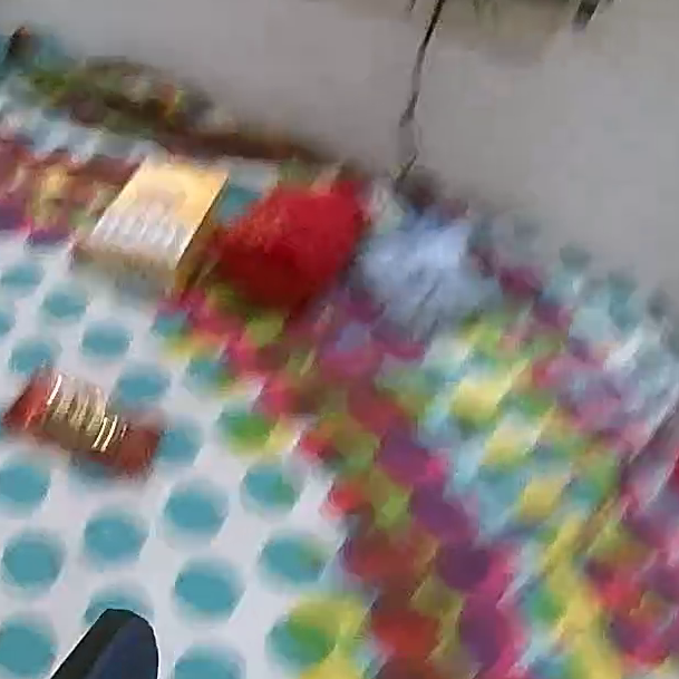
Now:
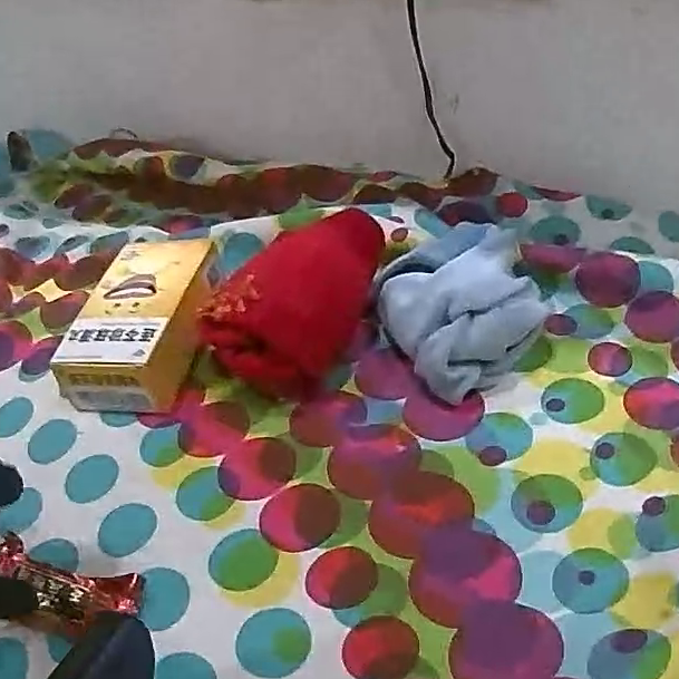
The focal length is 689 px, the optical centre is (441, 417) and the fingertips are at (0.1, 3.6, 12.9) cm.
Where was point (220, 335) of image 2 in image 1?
[240, 251]
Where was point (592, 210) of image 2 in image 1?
[514, 227]
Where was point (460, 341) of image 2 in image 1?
[428, 300]
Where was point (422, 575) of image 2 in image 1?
[386, 449]
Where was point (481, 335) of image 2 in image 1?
[443, 299]
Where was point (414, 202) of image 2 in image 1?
[387, 187]
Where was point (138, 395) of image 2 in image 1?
[156, 282]
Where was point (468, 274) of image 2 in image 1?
[439, 253]
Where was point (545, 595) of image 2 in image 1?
[470, 483]
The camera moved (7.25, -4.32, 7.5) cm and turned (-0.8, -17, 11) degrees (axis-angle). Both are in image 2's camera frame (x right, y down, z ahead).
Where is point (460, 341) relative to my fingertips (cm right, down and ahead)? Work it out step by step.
In image 1: (428, 300)
Lens distortion: small
Corrected for the turn = (428, 300) rotated by (0.8, 17, -11) degrees = (612, 270)
Shift in x = 612 - 460 = 152 px
Pixels from centre = 612 - 441 = 171 px
Depth = (focal length × move right - pixels from centre × move ahead) / shift = (689 × 7.25 - 171 × 7.5) / 152 = (4995.25 - 1282.5) / 152 = 3712.75 / 152 = 24.4 cm
Right of the camera = (x - centre x) × depth / focal length = (460 - 441) × 24.4 / 689 = 0.7 cm
Down from the camera = (y - centre y) × depth / focal length = (341 - 417) × 24.4 / 689 = -2.7 cm
From the fingertips = (right, down, depth) - fingertips = (0.7, -2.7, 24.4) - (0.1, 3.6, 12.9) = (0.6, -6.3, 11.5) cm
Between the fingers? no
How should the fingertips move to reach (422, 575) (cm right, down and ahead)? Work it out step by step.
In image 1: (386, 449)
Lens distortion: small
Corrected for the turn = (386, 449) rotated by (0.8, 17, -11) degrees = (598, 430)
Shift in x = 598 - 422 = 176 px
Pixels from centre = 598 - 441 = 157 px
Depth = (focal length × move right - pixels from centre × move ahead) / shift = (689 × 7.25 - 157 × 7.5) / 176 = (4995.25 - 1177.5) / 176 = 3817.75 / 176 = 21.7 cm
Right of the camera = (x - centre x) × depth / focal length = (422 - 441) × 21.7 / 689 = -0.6 cm
Down from the camera = (y - centre y) × depth / focal length = (575 - 417) × 21.7 / 689 = 5.0 cm
From the fingertips = (right, down, depth) - fingertips = (-0.6, 5.0, 21.7) - (0.1, 3.6, 12.9) = (-0.7, 1.4, 8.8) cm
Between the fingers? no
